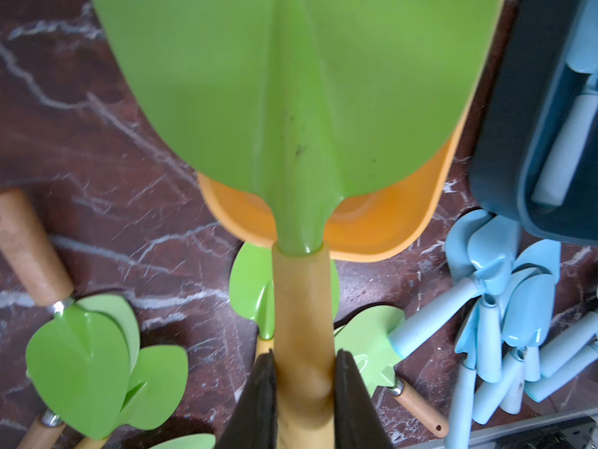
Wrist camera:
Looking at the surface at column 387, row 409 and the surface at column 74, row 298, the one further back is the surface at column 387, row 409.
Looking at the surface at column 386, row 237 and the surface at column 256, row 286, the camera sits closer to the surface at column 386, row 237.
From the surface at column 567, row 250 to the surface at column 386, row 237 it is 0.303 meters.
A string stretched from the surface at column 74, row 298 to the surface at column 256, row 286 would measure 0.143 meters.
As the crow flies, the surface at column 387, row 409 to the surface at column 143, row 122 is 0.389 meters.
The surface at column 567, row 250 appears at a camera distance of 0.314 meters.
